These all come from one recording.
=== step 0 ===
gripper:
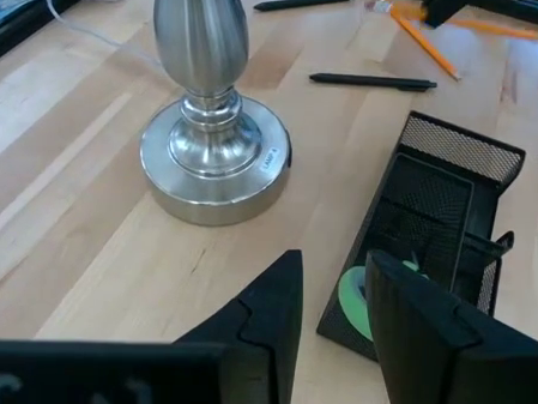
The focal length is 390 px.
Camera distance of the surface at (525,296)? Looks like 300 millimeters.
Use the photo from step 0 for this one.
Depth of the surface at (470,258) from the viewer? About 293 millimeters.
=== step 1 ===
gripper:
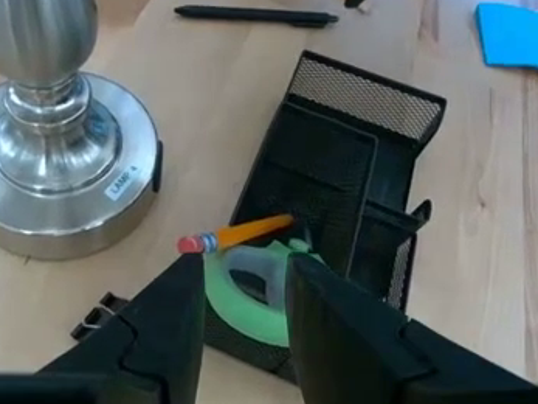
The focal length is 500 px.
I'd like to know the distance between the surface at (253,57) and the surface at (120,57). I'd say 109 millimeters.
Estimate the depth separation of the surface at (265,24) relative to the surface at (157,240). 131 millimeters farther.
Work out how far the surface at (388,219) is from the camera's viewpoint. Somewhere near 312 millimeters.
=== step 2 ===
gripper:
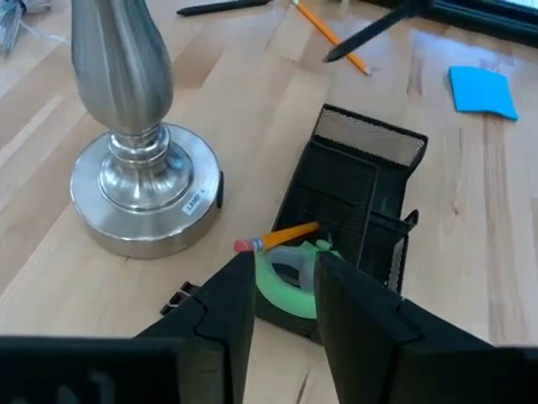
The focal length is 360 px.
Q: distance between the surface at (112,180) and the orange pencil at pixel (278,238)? I get 155 millimeters.
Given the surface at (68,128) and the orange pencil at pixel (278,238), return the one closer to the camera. The orange pencil at pixel (278,238) is closest.
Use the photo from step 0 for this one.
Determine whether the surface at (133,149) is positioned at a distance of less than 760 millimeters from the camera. yes
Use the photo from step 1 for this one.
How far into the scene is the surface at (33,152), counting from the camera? Looks like 272 millimeters.
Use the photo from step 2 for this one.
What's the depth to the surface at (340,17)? Roughly 539 millimeters.
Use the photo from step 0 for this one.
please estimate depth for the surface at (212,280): It's 300 millimeters away.
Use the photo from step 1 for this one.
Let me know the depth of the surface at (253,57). That's 415 millimeters.
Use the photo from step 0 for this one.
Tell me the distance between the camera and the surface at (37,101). It's roughly 396 millimeters from the lens.
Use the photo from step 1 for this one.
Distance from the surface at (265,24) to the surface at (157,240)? roughly 232 millimeters
